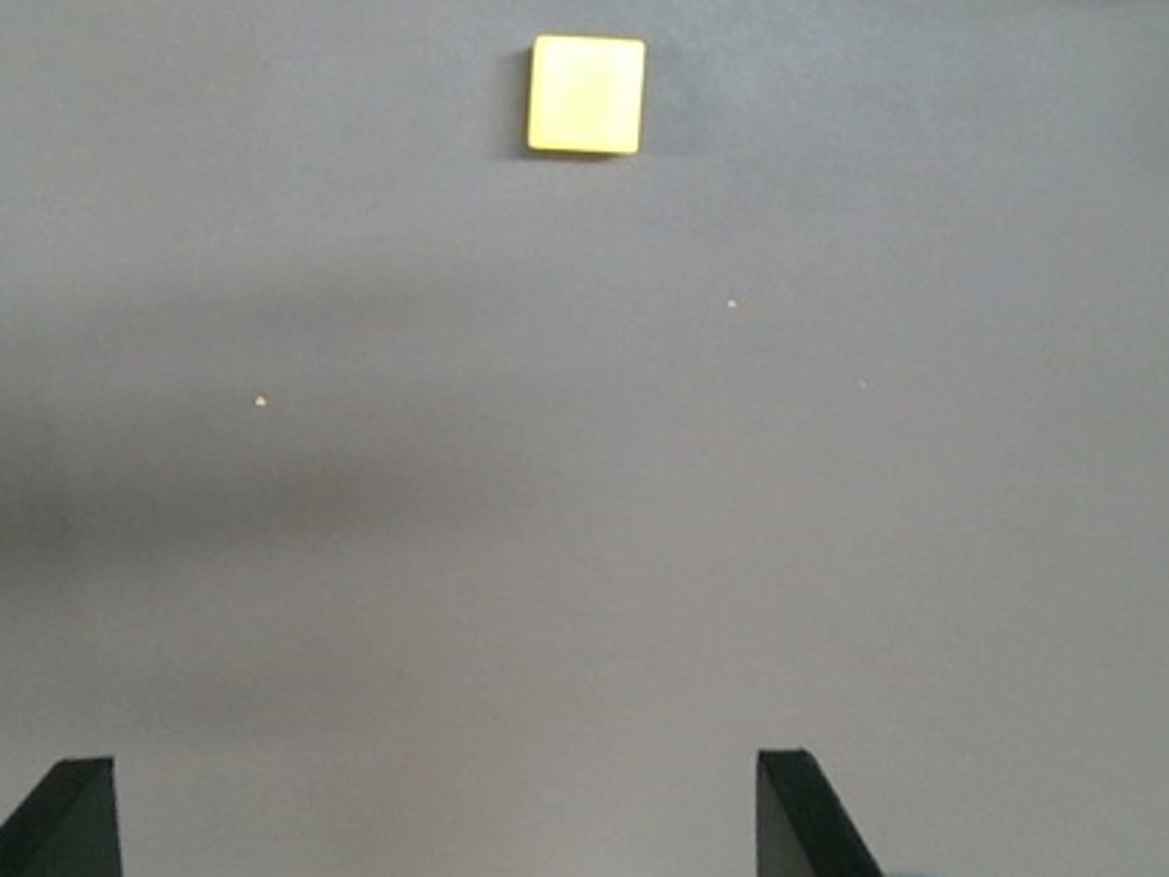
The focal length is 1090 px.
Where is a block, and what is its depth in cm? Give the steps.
Position in the image: (591, 96)
Opposite edges: (525, 93), (646, 99)
Apparent size = √((646 - 525)² + (99 - 93)²) = 121 px
Real size ≈ 5.4 cm
Depth = focal length · real size / apparent size = 1090 · 5.4 / 121 = 48.6 cm
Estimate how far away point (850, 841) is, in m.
0.122
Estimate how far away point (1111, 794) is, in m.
0.612
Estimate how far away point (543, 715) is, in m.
0.597
